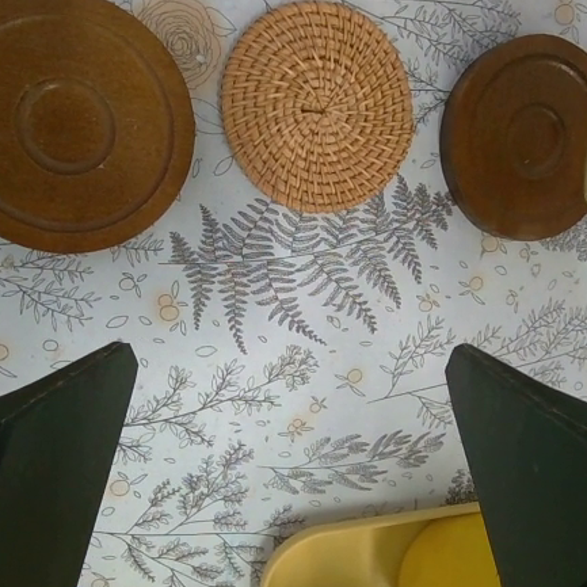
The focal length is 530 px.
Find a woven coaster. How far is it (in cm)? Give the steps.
Location: (316, 95)
Opposite edges: (291, 5), (341, 207)
Size in the image = √((341 - 291)² + (207 - 5)²) = 208 px
Real size ≈ 9.7 cm
Depth = focal length · real size / size in the image = 530 · 9.7 / 208 = 24.7 cm
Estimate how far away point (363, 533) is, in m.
0.306
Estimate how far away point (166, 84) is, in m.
0.229
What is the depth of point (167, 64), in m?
0.228
